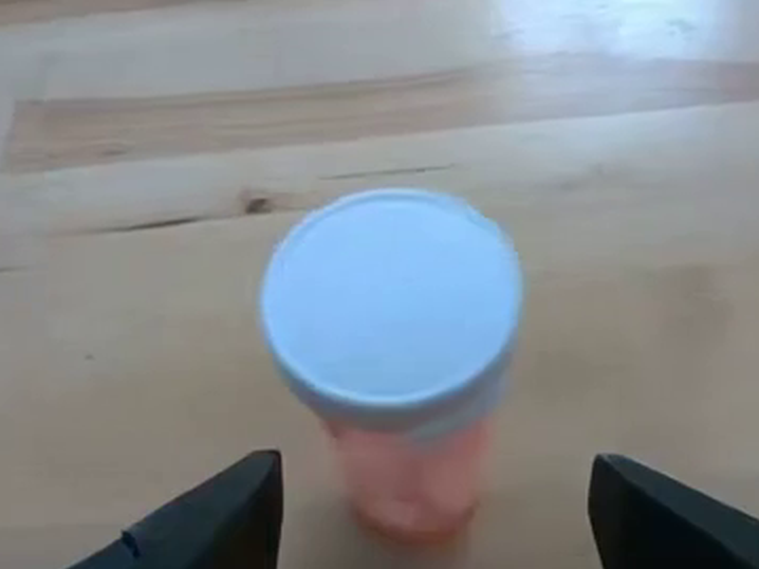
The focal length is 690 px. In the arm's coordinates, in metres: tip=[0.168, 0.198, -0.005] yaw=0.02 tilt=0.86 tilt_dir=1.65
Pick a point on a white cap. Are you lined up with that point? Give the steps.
White cap: pixel (394, 284)
Going straight down, the gripper lands at: (450, 486)
Error right in the picture ≈ -0.006 m
Error up in the picture ≈ 0.007 m
Picture right, in the arm's axes = (cos(yaw), sin(yaw)) = (cos(0.02), sin(0.02)) = (1.000, 0.020)
Picture up, in the arm's axes = (-sin(yaw), cos(yaw)) = (-0.020, 1.000)
Move = error right · picture right + error up · picture up = -0.006 · (1.000, 0.020) + 0.007 · (-0.020, 1.000) = (-0.006, 0.007) m
Target = tip + move = (0.168, 0.198) + (-0.006, 0.007) = (0.162, 0.205) m
Length of the move = √((-0.006)² + 0.007²) = 0.009 m
Lined up (within 0.02 m)? 0.009 < 0.02, so yes
